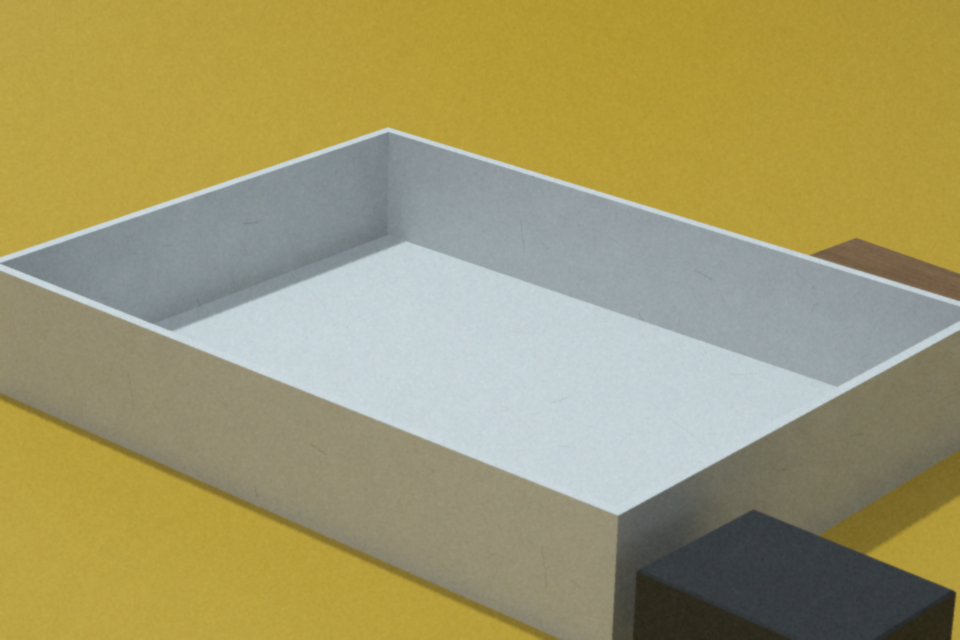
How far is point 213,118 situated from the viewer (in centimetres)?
119.9

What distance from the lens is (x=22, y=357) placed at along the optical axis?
0.896 metres

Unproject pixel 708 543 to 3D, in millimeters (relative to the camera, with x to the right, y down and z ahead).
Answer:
(65, 64, 735)

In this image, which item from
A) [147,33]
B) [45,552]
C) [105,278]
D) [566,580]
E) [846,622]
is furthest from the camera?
[147,33]

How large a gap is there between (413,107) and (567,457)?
0.388 meters

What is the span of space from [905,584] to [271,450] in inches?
8.50

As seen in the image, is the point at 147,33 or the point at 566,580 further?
the point at 147,33

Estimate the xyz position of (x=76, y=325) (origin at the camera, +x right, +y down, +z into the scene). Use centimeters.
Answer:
(-13.6, 0.2, 87.1)

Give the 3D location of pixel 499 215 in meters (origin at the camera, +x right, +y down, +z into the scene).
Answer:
(0.008, -0.041, 1.011)

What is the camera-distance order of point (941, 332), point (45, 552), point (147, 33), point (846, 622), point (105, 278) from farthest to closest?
point (147, 33)
point (105, 278)
point (941, 332)
point (45, 552)
point (846, 622)

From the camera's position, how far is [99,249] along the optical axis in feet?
3.058

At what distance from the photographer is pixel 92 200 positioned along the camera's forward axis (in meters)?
1.094

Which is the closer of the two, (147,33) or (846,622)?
(846,622)

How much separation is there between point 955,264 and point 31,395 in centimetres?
38.4

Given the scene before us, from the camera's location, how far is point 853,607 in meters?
0.702

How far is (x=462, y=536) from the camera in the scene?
2.544 feet

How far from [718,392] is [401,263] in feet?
0.544

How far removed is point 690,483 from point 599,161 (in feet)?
1.368

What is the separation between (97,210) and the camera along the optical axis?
3.552 ft

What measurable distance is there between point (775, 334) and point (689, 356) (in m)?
0.033

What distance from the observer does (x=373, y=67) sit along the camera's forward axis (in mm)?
1278

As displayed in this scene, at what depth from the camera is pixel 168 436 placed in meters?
0.855

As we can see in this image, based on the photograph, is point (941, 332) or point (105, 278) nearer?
point (941, 332)
